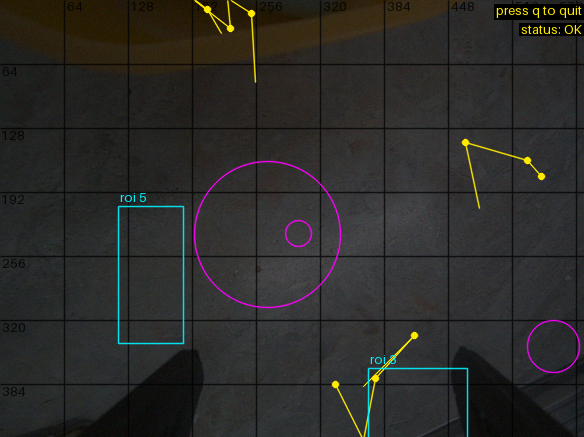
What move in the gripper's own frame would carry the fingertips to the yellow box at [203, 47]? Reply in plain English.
3.0 centimeters to the left, 9.0 centimeters up and 1.2 centimeters forward to reach the yellow box at [203, 47].
